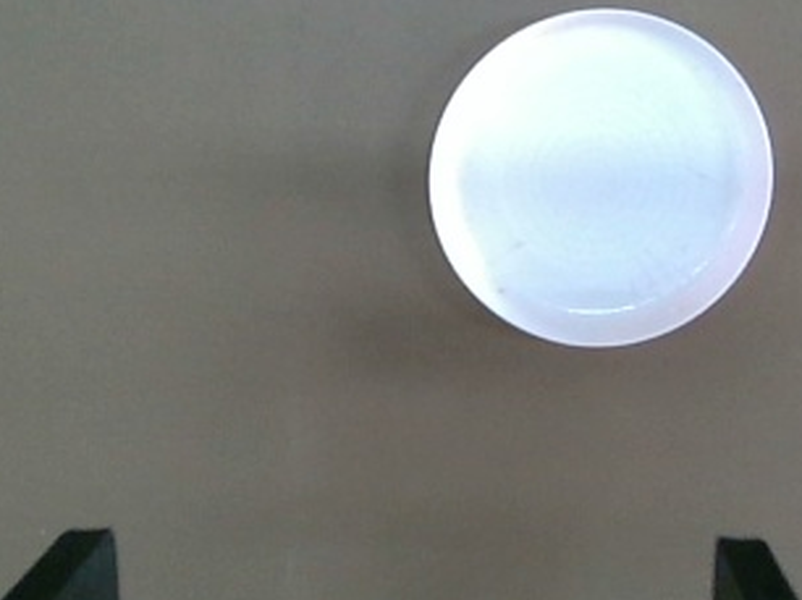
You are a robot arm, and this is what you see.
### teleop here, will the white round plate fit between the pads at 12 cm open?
Nope

